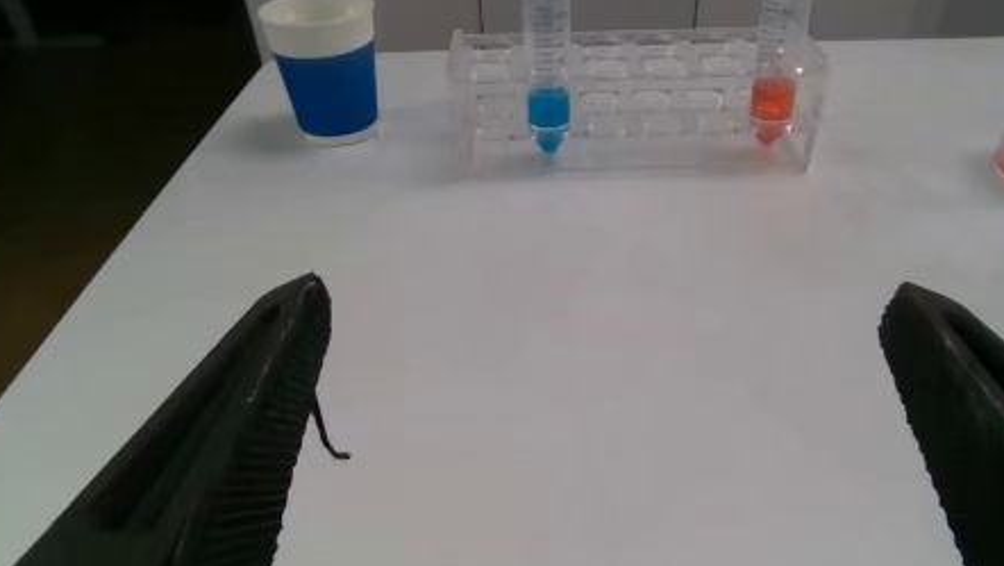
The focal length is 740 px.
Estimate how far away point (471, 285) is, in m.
0.406
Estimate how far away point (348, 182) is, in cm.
49.7
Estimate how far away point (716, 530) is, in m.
0.285
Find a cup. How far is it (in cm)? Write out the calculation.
Position in the image: (314, 21)
Opposite edges: (279, 68), (372, 65)
Size in pixels = sqrt((372 - 279)**2 + (68 - 65)**2) = 93 px
True size ~ 6.3 cm
Depth = focal length * true size / size in pixels = 740 * 6.3 / 93 = 50.1 cm
